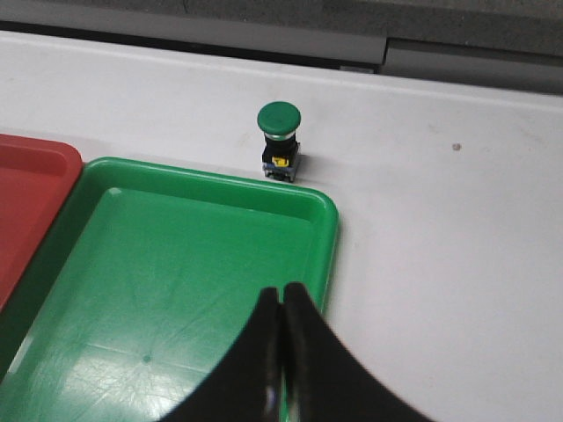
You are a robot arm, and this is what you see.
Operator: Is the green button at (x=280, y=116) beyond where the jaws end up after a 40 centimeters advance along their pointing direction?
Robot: No
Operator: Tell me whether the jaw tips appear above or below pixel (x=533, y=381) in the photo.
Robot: Above
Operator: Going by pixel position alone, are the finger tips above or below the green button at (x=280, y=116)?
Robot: Below
